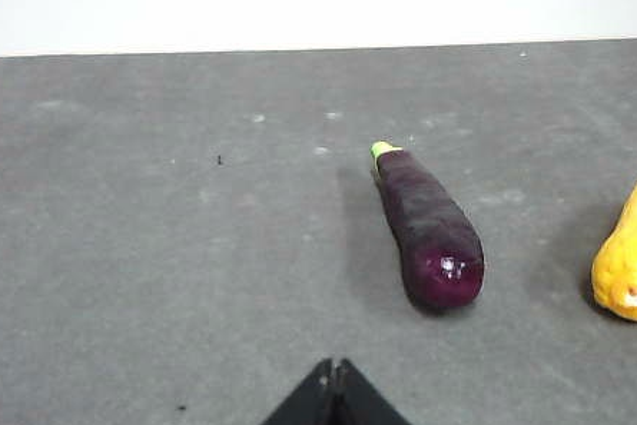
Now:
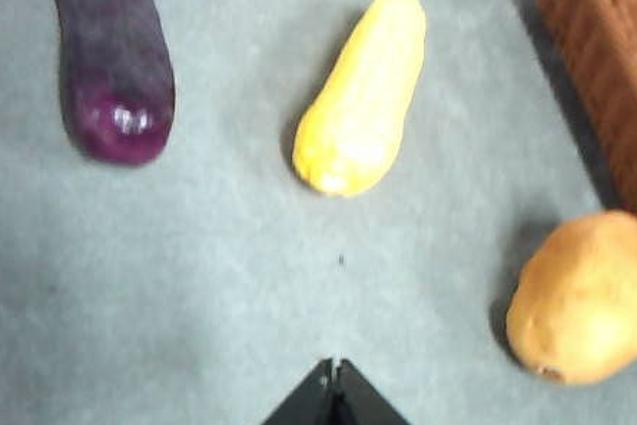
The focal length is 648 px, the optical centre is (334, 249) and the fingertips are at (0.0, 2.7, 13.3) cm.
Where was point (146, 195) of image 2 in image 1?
[474, 334]
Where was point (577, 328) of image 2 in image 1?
out of view
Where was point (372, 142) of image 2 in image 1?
out of view
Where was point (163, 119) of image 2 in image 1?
[477, 266]
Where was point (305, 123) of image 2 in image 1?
[596, 261]
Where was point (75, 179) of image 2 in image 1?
[420, 328]
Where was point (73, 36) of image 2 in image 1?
[408, 228]
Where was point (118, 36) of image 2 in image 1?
[436, 219]
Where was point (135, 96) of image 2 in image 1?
[453, 247]
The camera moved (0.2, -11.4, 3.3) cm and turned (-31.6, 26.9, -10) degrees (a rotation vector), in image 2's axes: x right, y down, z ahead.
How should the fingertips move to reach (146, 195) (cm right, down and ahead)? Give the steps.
In image 1: (474, 334)
Lens distortion: small
With the camera's turn undone = (474, 334) rotated by (31.6, -26.9, 10) degrees = (172, -51)
Parallax in y = -51 - 195 = -246 px
Pixels from centre = -51 - 249 = -300 px
Depth = (focal length × move down - pixels from centre × move ahead) / parallax = (648 × (-11.4) - (-300) × 3.3) / (-246) = (-7387.2 - (-990)) / (-246) = -6397.2 / (-246) = 26.0 cm
Right of the camera = (x - centre x) × depth / focal length = (146 - 334) × 26.0 / 648 = -7.5 cm
Down from the camera = (y - centre y) × depth / focal length = (195 - 249) × 26.0 / 648 = -2.2 cm
Offset = (right, down, depth) - fingertips = (-7.5, -2.2, 26.0) - (0.0, 2.7, 13.3) = (-7.5, -4.9, 12.7) cm
Between the fingers? no
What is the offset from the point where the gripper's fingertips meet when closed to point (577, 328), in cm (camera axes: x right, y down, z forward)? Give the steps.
In image 1: out of view, so can't triangulate
Depth ≈ 28.3 cm
Right of the camera = (x - centre x) × depth / focal length = (577 - 334) × 28.3 / 648 = 10.6 cm
Down from the camera = (y - centre y) × depth / focal length = (328 - 249) × 28.3 / 648 = 3.5 cm
Offset = (right, down, depth) - fingertips = (10.6, 3.5, 28.3) - (0.0, 2.7, 13.3) = (10.6, 0.8, 15.0) cm
Between the fingers? no
